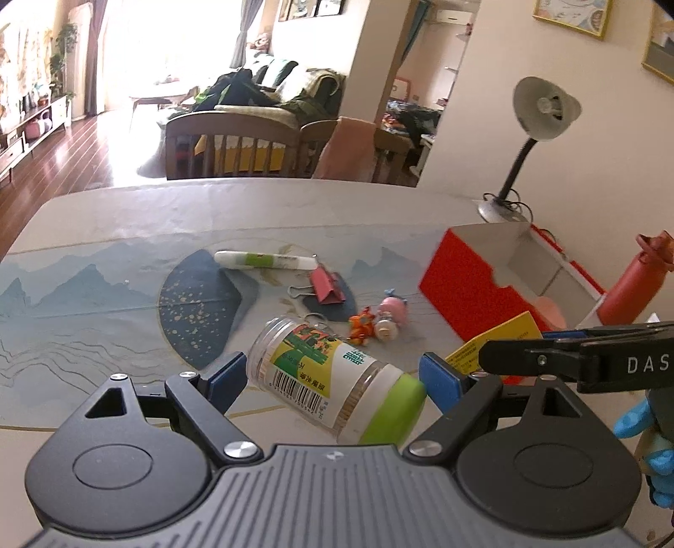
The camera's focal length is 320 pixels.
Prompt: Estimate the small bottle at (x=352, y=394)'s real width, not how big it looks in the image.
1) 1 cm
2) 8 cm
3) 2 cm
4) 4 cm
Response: 4) 4 cm

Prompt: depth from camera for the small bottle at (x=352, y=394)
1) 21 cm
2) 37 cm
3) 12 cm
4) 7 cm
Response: 3) 12 cm

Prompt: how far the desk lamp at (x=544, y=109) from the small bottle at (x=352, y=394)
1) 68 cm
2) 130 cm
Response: 1) 68 cm

